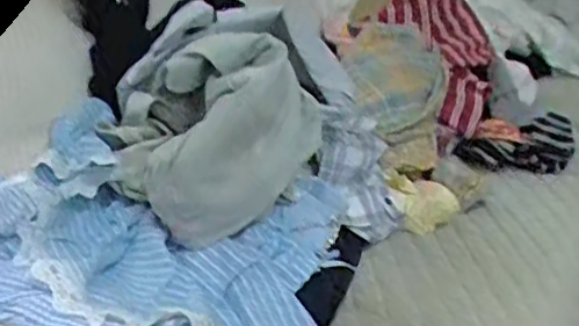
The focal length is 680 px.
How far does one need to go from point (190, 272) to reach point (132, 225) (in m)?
0.09

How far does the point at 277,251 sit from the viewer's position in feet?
2.52

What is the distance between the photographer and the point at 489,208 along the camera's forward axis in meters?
1.02

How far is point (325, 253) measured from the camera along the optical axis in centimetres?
82.3

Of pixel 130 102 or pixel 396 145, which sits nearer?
pixel 130 102

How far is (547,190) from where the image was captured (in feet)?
3.61

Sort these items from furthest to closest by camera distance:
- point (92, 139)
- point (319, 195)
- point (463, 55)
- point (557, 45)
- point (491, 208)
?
point (557, 45)
point (463, 55)
point (491, 208)
point (319, 195)
point (92, 139)

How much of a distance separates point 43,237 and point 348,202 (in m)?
0.40

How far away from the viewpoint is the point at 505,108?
50.05 inches

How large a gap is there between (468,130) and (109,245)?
2.348 feet

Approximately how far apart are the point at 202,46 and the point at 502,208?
54.7 cm

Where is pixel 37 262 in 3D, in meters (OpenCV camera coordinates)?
(-0.244, 0.097, 0.657)

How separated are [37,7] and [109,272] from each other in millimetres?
348

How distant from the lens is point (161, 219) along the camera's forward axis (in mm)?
768

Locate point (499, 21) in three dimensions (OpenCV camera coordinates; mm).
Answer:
(436, -294, 1436)

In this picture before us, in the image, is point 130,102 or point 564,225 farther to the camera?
point 564,225

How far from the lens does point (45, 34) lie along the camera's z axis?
0.84 meters

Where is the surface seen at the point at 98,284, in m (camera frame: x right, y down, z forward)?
(-0.190, 0.121, 0.676)

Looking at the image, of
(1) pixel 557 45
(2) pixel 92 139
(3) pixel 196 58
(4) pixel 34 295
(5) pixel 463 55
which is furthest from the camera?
(1) pixel 557 45

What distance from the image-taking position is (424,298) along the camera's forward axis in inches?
32.98

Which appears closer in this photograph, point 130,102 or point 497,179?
point 130,102

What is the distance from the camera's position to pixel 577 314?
1035 mm

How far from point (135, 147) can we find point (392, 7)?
69.7cm
